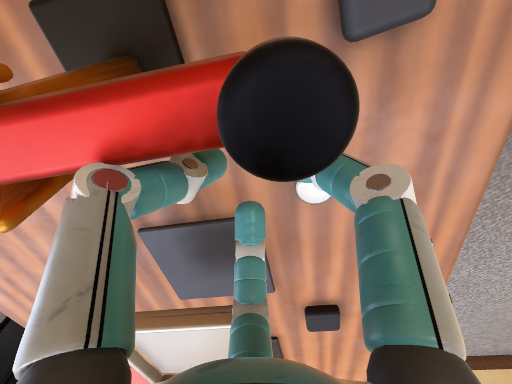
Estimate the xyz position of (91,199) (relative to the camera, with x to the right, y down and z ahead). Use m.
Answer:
(-0.044, 0.002, 0.067)

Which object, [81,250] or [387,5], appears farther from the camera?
[387,5]

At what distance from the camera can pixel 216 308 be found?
19.8 centimetres

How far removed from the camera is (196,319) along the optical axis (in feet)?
0.622

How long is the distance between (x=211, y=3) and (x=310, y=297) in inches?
13.85

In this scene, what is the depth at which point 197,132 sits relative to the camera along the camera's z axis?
71mm

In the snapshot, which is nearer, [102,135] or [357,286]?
[102,135]

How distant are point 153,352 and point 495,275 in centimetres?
198.8

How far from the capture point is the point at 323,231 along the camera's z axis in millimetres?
279

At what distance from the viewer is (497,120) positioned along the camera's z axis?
0.659 ft

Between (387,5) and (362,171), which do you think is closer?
(362,171)

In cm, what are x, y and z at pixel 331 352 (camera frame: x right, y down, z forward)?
(13.8, 29.4, 45.5)

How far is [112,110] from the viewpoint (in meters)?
0.068

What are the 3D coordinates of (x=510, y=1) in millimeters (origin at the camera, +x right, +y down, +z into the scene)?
(161, -121, 157)

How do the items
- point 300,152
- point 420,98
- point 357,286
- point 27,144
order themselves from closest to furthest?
1. point 300,152
2. point 27,144
3. point 420,98
4. point 357,286

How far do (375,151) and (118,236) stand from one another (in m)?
0.216

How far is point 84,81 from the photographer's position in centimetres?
12.5

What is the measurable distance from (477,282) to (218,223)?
1944 mm

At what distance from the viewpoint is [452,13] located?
162 millimetres

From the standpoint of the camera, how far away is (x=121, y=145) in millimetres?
74

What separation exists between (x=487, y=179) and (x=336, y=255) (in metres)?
0.164

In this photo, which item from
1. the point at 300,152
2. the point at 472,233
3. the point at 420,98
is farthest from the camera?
the point at 472,233
